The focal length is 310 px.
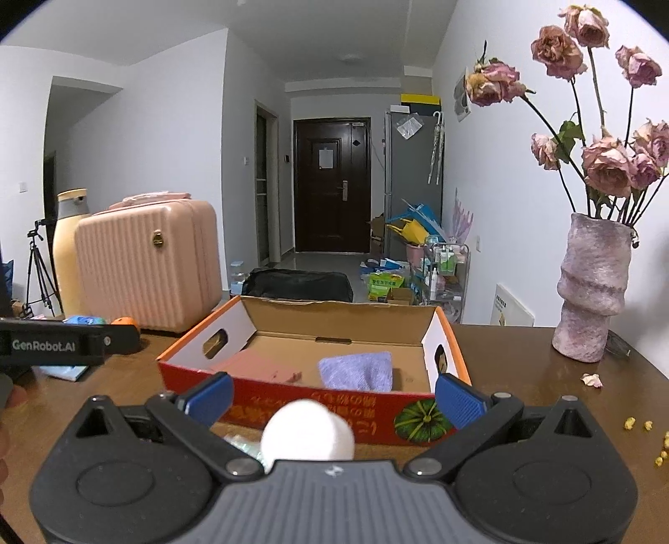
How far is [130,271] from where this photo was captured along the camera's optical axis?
1.512ft

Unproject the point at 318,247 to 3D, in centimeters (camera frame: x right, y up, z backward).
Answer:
(-26.8, 85.6, -482.7)

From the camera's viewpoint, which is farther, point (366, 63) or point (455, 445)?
point (366, 63)

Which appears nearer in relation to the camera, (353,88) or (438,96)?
(438,96)

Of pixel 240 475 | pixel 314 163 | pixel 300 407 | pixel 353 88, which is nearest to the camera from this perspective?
pixel 240 475

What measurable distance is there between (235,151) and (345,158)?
2.102m

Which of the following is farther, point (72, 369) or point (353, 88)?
point (353, 88)

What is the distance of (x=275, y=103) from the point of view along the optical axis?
347.7cm

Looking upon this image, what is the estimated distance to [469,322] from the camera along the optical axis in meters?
1.806

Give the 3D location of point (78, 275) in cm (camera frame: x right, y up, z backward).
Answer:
(-53.0, 5.6, -47.7)

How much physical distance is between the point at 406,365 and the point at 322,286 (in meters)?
0.846

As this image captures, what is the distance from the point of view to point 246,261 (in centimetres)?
322.1

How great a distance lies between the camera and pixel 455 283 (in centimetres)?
190.3

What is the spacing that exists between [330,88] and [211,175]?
2.534m

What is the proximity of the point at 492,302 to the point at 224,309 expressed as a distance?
1.363 meters

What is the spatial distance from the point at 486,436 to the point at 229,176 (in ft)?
9.807

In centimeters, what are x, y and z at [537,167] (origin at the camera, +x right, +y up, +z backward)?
(74.3, 49.4, -88.6)

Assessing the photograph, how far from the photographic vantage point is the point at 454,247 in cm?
182.5

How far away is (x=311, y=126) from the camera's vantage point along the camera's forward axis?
4152 millimetres

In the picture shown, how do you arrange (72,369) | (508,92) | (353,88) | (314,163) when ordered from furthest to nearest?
1. (314,163)
2. (353,88)
3. (72,369)
4. (508,92)

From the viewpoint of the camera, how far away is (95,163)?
2487mm

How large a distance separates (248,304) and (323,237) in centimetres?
439.9

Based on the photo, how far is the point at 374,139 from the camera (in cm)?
412.7
